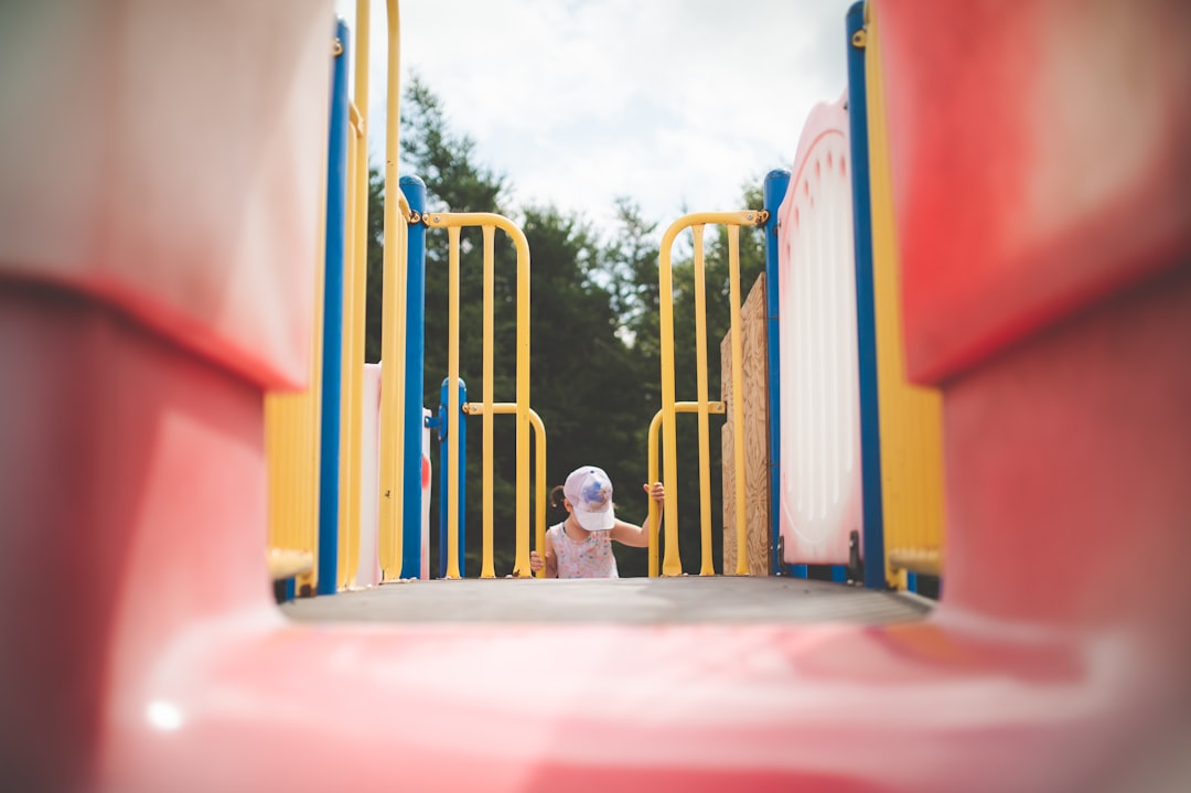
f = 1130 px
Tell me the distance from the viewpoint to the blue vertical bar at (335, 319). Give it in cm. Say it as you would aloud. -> One hundred seventy-seven centimetres.
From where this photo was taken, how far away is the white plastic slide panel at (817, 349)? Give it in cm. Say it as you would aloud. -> Two hundred twenty-seven centimetres.
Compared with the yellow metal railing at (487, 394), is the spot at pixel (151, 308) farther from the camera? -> No.
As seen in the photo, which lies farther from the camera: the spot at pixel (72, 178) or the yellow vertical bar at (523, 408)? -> The yellow vertical bar at (523, 408).
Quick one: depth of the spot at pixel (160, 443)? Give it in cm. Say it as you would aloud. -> One hundred seventeen centimetres.
